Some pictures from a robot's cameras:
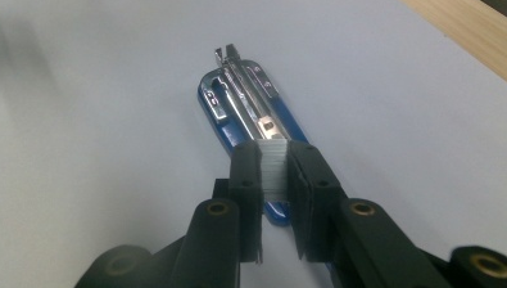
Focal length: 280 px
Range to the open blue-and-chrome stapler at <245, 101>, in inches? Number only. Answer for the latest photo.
7.7
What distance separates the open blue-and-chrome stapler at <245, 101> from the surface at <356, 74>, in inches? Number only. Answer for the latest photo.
4.3
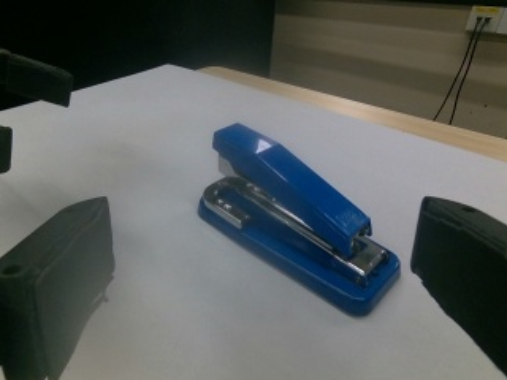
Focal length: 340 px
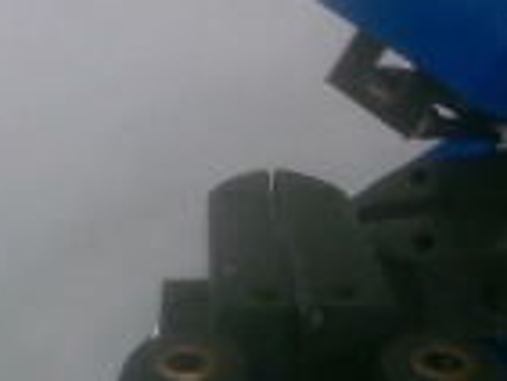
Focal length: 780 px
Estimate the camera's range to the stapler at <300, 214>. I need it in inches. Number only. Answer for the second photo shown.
7.8
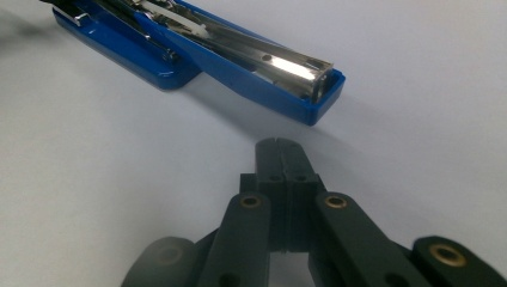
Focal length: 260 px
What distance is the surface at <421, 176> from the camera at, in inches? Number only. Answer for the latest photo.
4.6
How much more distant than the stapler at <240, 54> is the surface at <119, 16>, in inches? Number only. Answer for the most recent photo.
1.6
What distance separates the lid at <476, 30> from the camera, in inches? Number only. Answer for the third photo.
3.8
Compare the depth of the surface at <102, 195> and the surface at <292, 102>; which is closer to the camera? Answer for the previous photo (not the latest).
surface at <102, 195>
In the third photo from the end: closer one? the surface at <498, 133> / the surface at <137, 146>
surface at <137, 146>
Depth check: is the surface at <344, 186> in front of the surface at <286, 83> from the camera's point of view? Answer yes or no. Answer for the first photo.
yes
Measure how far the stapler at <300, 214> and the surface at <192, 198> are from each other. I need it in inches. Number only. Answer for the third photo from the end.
3.9
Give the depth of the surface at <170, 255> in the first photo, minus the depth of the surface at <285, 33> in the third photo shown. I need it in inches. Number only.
-6.6
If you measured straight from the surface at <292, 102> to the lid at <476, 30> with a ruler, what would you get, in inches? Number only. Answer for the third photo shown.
4.6
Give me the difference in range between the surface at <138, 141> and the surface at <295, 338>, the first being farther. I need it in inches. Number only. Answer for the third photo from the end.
6.7
